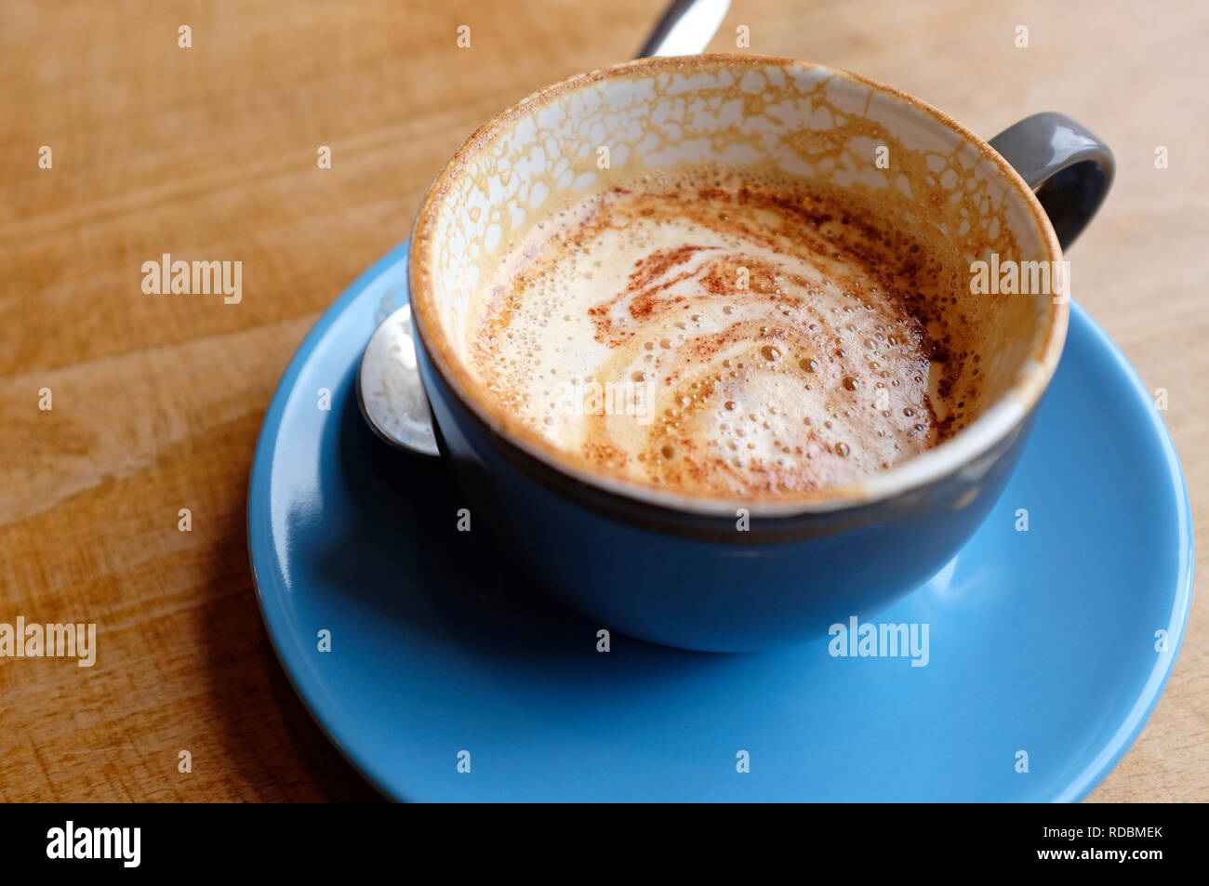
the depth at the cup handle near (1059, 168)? Estimated at 25.7 cm.
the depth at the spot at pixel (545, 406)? Estimated at 26.6 cm.
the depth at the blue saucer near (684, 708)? Estimated at 24.5 cm.
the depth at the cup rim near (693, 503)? Estimated at 21.1 cm.
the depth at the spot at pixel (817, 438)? Estimated at 25.8 cm.
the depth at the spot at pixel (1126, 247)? Estimated at 34.0 cm.
